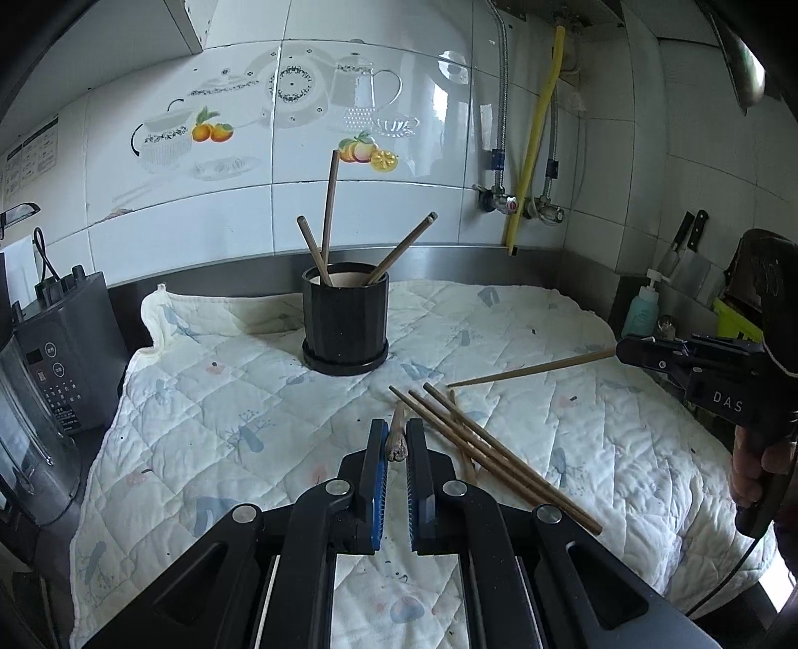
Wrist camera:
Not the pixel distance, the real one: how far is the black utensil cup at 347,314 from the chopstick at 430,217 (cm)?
14.0
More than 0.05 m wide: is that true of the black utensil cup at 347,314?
Yes.
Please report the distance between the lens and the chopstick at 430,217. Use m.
0.254
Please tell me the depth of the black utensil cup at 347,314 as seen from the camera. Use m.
0.333
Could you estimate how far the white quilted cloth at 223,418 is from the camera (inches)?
10.9
